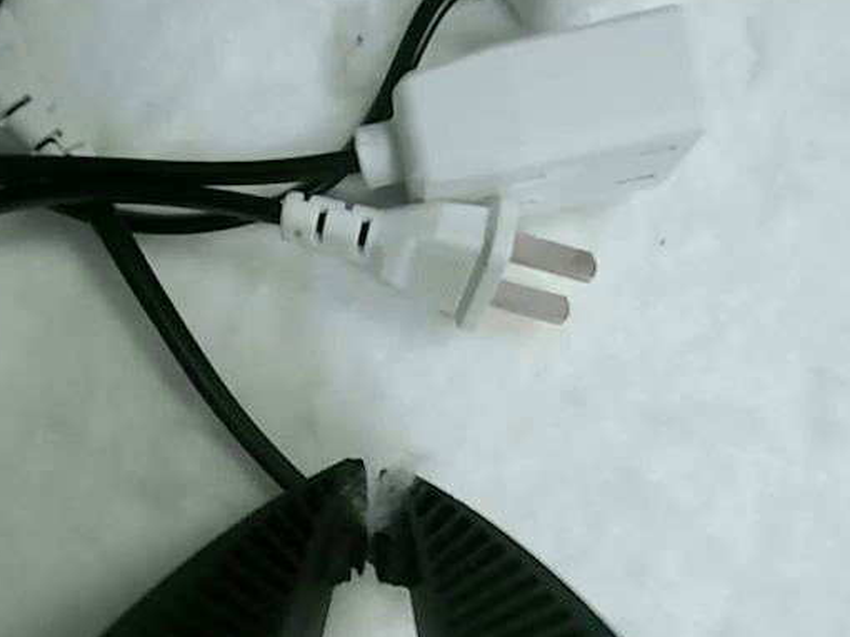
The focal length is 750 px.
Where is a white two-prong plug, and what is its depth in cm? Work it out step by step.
Pixel: (445, 252)
Edges: (435, 306), (440, 202)
Size in pixels = sqrt((440 - 435)**2 + (306 - 202)**2) = 104 px
Physical size ~ 1.8 cm
Distance from the camera = focal length * physical size / size in pixels = 750 * 1.8 / 104 = 13.0 cm
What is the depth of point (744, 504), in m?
0.143
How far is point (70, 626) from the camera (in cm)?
13.2
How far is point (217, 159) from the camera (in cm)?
14.2
